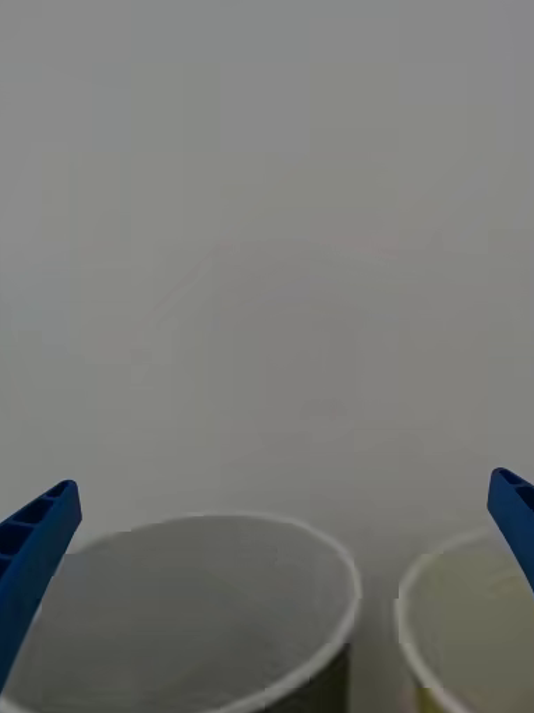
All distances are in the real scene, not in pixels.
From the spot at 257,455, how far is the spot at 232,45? About 31.0 centimeters.
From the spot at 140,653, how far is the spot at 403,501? About 20.6 centimeters.
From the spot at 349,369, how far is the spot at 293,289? About 7.0 centimeters.
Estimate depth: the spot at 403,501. About 38.5 centimeters.
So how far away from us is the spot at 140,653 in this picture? About 37.7 centimeters.
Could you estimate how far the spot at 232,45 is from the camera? About 39.3 centimeters.
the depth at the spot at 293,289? About 39.7 centimeters.
